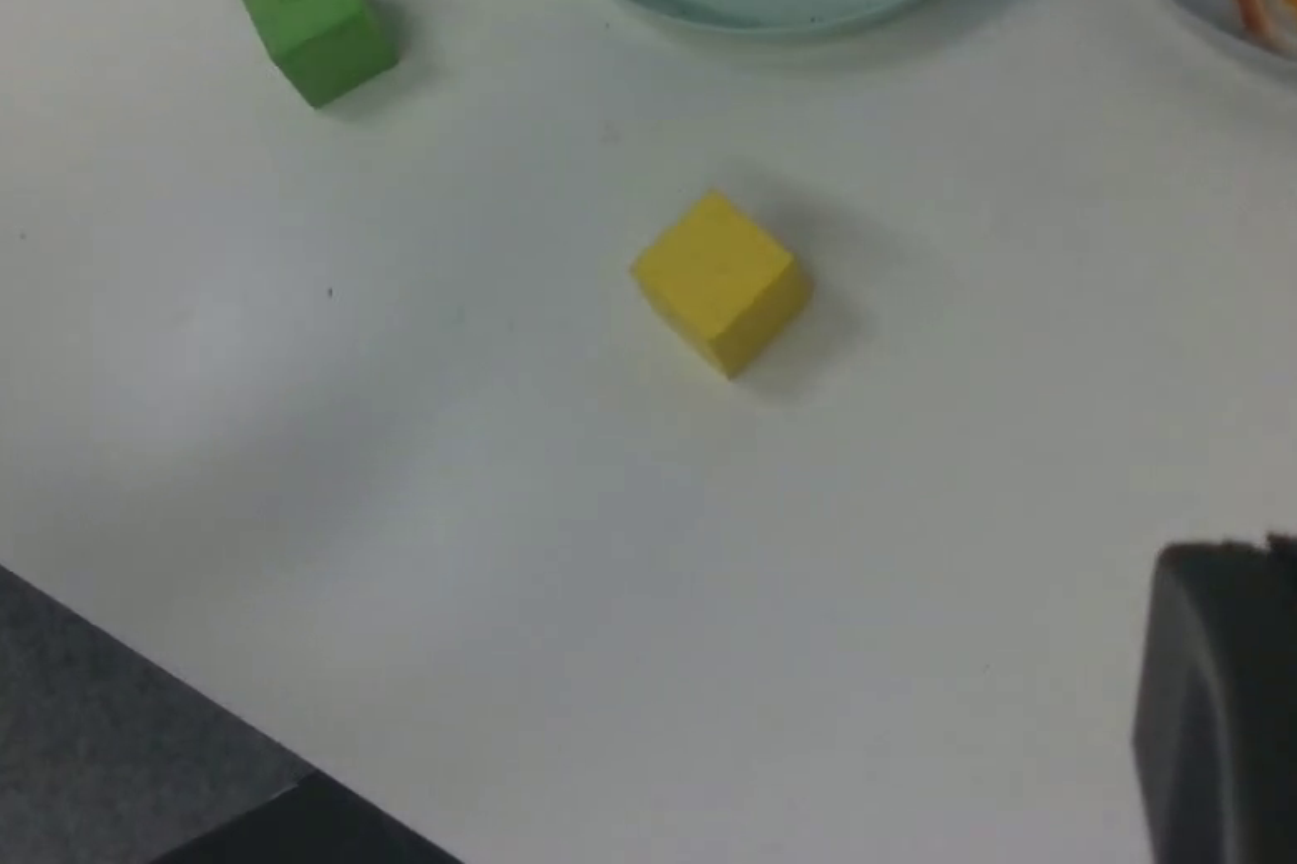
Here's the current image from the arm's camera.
To tow the green block seen at column 318, row 27 over to the yellow block seen at column 724, row 279, which way should the robot drag it, right or left?
Right.
If sunlight bounced off a mirror at the green block seen at column 318, row 27 and landed on the yellow block seen at column 724, row 279, which way in the frame would the reflected light travel, left or right?
Right.
If someone viewed this photo upside down, would the yellow block seen at column 724, row 279 look lower than the green block seen at column 318, row 27 to them?
No.
